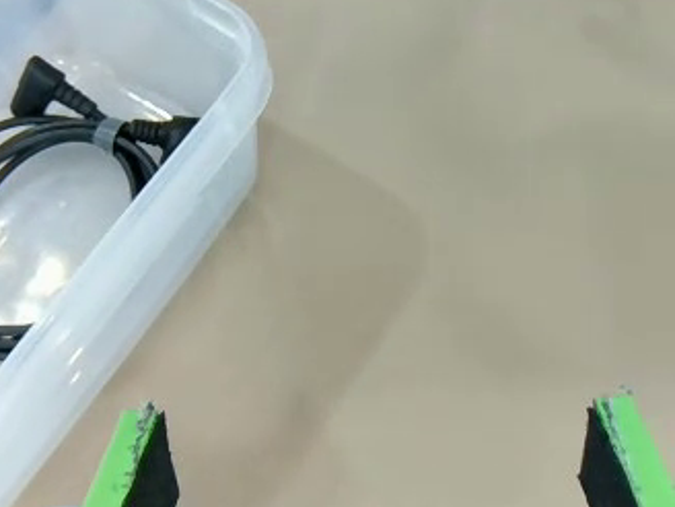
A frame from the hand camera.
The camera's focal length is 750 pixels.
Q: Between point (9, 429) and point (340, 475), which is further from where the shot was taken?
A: point (340, 475)
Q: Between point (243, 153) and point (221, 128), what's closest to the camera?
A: point (221, 128)
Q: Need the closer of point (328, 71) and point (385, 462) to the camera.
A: point (385, 462)
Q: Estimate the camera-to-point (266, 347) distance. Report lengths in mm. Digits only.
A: 394
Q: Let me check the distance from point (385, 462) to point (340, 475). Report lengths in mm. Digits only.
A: 24
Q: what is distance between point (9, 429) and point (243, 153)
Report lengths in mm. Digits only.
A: 184
